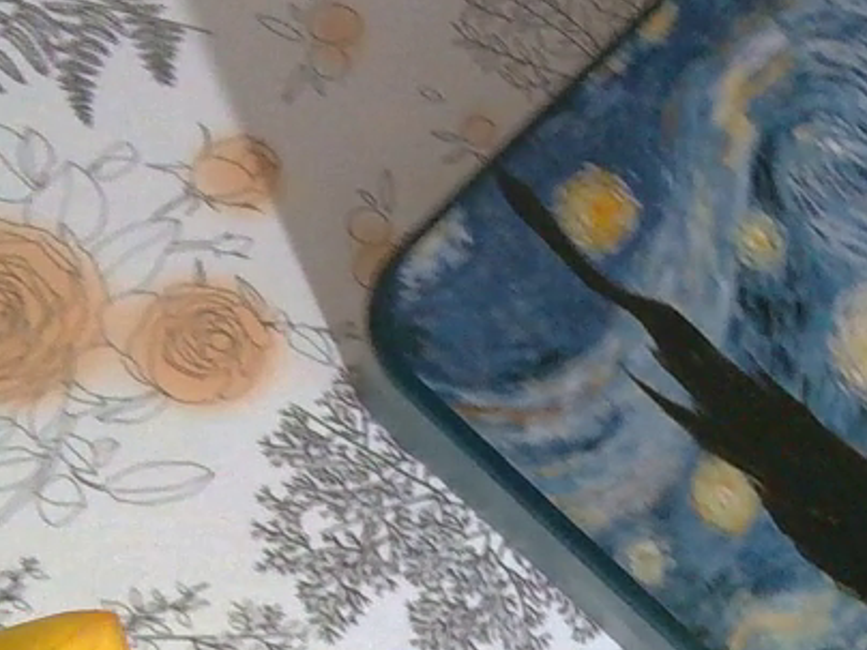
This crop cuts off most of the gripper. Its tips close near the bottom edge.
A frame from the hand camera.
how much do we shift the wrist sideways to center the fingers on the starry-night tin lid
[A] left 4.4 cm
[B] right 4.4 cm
B
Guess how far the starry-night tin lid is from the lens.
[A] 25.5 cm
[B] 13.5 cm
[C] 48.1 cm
B
